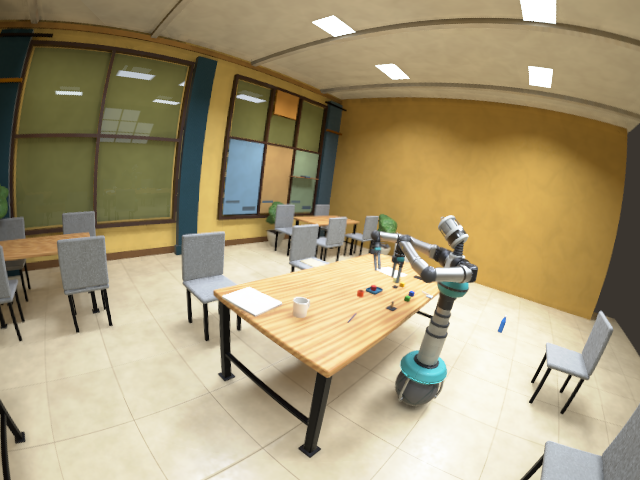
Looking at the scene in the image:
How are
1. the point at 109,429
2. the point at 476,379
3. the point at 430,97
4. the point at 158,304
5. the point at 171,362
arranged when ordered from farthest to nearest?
the point at 430,97
the point at 158,304
the point at 476,379
the point at 171,362
the point at 109,429

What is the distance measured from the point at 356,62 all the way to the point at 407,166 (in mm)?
2498

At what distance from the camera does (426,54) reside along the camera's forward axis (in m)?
3.283

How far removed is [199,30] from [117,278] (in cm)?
372.8

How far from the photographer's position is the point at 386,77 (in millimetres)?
4581

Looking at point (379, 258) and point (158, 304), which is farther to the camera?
point (158, 304)

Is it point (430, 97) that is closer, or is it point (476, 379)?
point (476, 379)

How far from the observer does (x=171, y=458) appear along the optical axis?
109.8cm

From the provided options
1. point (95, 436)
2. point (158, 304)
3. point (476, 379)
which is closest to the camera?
point (95, 436)

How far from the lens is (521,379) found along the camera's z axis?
2.069 m

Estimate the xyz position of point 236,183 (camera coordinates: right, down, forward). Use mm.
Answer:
(-1546, -1046, 5007)

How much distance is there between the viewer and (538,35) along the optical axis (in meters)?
1.838

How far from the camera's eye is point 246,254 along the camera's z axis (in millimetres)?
4951

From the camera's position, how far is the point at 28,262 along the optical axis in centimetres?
249.1

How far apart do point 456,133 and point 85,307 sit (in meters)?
6.559

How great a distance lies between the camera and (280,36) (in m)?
3.396

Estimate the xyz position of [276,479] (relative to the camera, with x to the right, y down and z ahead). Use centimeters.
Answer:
(-23.7, 130.2, 113.6)

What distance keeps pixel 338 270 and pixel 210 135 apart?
137.45 inches

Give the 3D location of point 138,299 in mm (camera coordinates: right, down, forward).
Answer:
(-2075, 680, 2723)

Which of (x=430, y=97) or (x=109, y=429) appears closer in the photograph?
(x=109, y=429)

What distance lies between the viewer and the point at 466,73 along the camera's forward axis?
3.520m

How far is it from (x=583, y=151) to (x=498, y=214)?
2150mm

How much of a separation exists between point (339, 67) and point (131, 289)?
15.906ft
